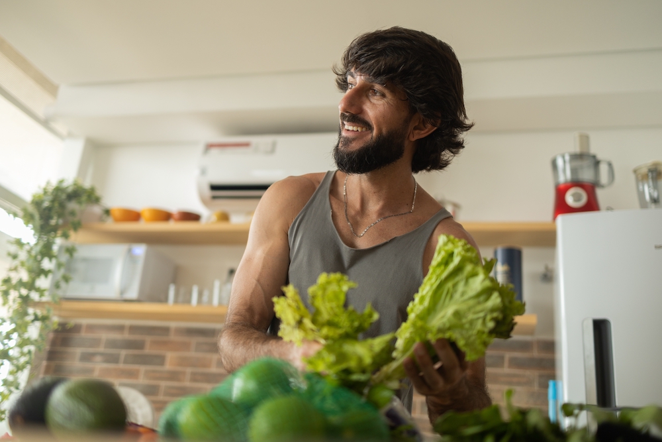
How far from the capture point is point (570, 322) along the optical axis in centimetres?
243

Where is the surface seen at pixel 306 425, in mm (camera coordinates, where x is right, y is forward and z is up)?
(-20, 487, -168)

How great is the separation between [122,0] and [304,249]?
6.51 ft

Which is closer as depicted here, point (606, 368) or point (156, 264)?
point (606, 368)

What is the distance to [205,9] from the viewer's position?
9.36ft

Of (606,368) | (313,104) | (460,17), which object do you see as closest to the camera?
(606,368)

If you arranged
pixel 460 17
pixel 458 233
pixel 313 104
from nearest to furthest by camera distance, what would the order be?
pixel 458 233
pixel 460 17
pixel 313 104

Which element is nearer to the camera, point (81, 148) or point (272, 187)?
point (272, 187)

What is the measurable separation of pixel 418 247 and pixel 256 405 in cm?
94

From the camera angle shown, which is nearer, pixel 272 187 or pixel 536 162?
pixel 272 187

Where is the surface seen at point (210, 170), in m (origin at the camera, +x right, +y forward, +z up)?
(-0.70, 3.45, 0.29)

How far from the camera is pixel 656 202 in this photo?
2779mm

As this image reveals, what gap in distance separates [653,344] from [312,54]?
7.05ft

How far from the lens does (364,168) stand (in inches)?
61.2

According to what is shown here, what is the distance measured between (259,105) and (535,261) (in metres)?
1.76

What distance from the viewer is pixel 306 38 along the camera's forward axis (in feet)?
10.00

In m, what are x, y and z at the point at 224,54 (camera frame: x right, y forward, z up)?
(-0.59, 3.27, 0.92)

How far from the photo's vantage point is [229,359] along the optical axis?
1191 millimetres

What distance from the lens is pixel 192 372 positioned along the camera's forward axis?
10.8 ft

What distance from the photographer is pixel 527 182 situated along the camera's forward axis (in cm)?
330

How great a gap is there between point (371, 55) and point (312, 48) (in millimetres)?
1580

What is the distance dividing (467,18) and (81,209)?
2332mm

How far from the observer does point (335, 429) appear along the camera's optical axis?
52 centimetres
